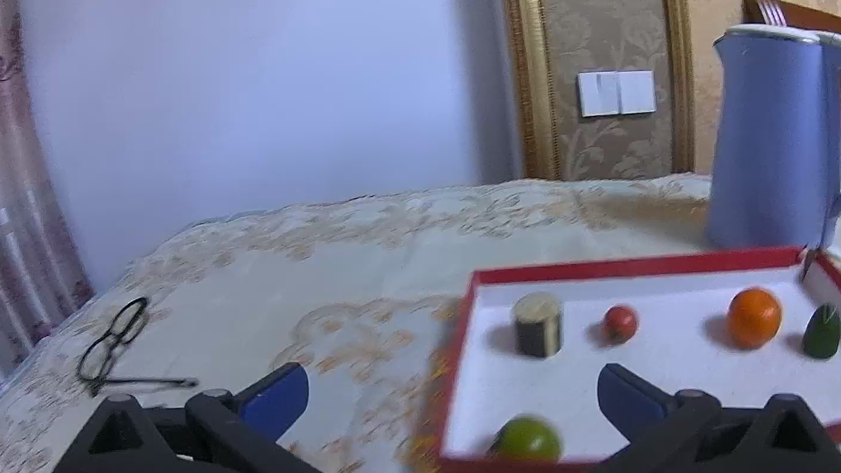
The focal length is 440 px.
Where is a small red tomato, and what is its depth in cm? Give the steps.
Pixel: (618, 318)
Edges: (620, 305), (620, 343)
Apparent size = 343 - 305 = 38 px
Actual size ~ 2.7 cm
Distance = focal length * actual size / apparent size = 440 * 2.7 / 38 = 31.3 cm
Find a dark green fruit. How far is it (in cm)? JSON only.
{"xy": [526, 439], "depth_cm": 20.9}
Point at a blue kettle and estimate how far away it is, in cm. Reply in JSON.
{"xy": [779, 142], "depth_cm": 31.0}
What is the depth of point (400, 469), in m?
0.234
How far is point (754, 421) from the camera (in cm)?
7.1
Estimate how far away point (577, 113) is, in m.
0.837
